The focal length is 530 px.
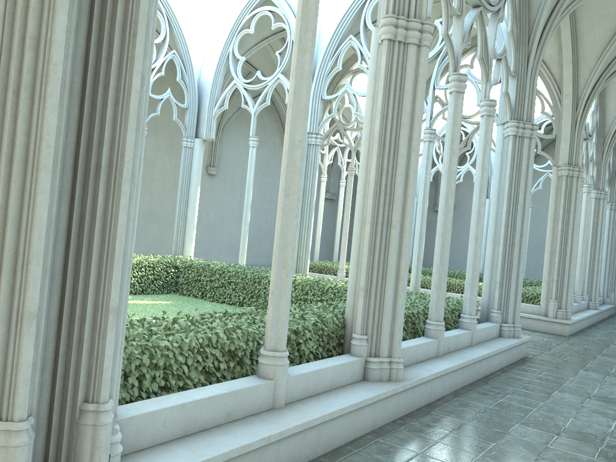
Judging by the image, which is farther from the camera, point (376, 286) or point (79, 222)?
point (376, 286)

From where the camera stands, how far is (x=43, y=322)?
2.49m

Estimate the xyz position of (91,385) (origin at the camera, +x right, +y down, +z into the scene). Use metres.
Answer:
(-1.09, 0.78, 2.68)

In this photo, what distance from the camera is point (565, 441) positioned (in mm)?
5189

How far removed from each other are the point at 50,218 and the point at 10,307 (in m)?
0.43

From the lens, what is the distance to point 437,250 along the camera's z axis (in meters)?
7.03

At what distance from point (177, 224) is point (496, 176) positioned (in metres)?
8.29

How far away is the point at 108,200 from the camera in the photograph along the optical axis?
2.70 meters

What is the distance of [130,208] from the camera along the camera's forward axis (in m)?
2.83

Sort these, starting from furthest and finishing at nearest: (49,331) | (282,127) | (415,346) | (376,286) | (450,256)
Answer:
(450,256)
(282,127)
(415,346)
(376,286)
(49,331)

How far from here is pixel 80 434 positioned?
2652 mm

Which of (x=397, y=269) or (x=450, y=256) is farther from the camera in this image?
(x=450, y=256)

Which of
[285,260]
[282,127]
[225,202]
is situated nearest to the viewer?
[285,260]

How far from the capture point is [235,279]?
11.7 meters

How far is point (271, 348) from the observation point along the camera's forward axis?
14.0ft

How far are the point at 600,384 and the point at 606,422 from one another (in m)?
2.13

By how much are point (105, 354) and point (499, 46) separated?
913 cm

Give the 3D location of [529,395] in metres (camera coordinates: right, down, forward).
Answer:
(2.82, 2.10, 6.80)

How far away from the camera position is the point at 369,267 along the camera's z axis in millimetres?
5416

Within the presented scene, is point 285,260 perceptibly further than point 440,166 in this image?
No

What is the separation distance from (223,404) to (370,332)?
81.7 inches

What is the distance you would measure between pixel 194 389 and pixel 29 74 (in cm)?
234

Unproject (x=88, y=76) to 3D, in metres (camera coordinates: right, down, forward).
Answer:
(-1.11, -0.78, 2.69)
